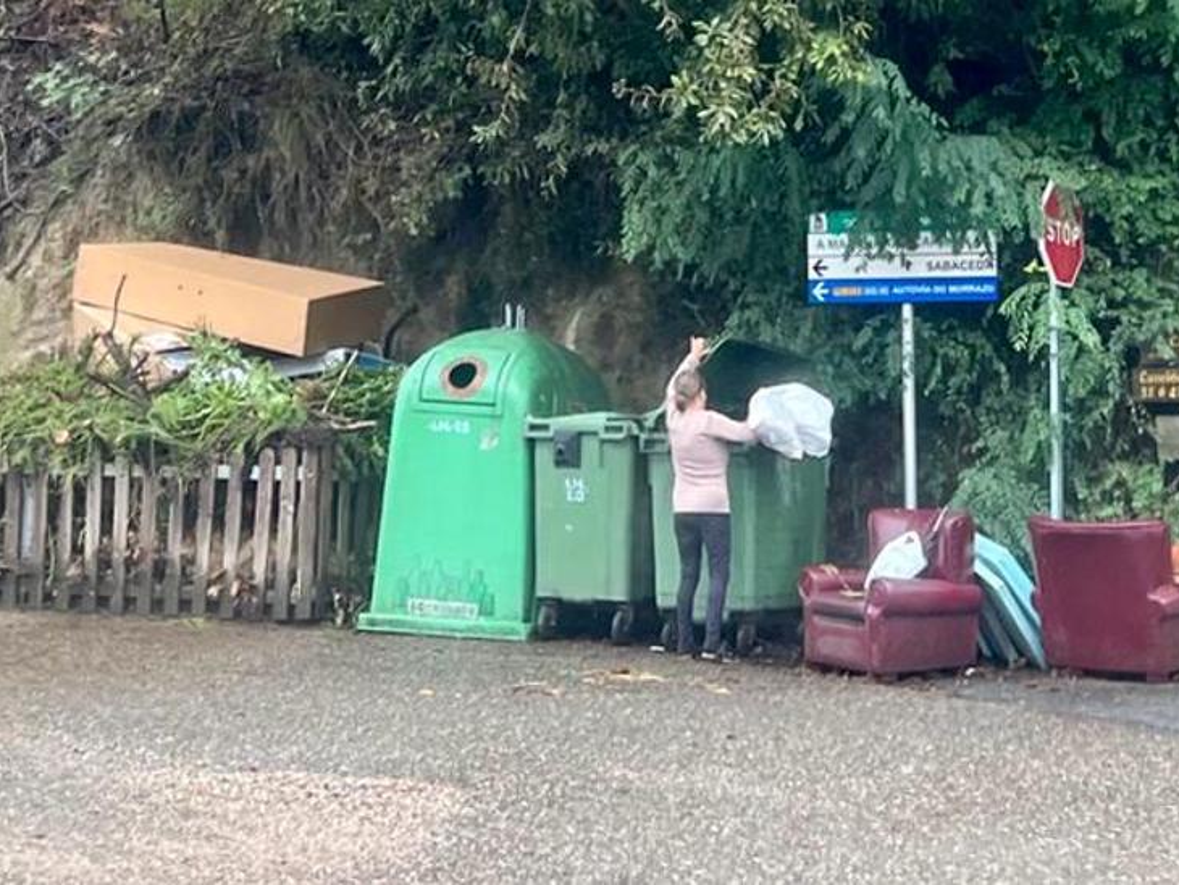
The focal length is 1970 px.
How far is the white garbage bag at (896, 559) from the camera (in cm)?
923.4
